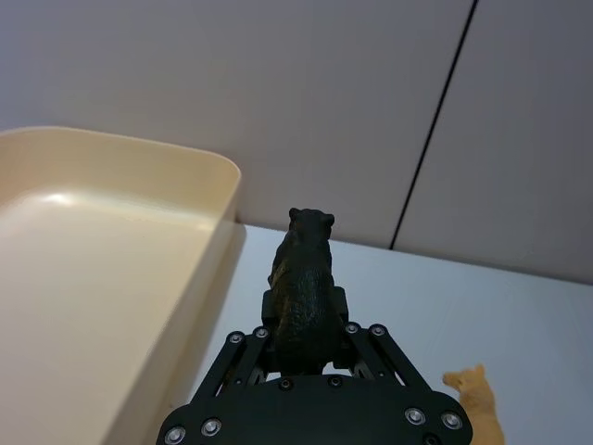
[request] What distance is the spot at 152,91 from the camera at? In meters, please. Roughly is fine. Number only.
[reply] 0.35
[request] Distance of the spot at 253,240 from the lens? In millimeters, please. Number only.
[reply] 396
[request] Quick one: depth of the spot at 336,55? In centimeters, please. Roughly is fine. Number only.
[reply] 31
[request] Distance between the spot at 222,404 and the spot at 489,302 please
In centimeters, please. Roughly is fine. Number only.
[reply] 34
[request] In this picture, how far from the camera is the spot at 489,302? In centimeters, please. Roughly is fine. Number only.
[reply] 37
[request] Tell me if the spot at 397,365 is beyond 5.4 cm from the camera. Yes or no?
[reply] Yes.
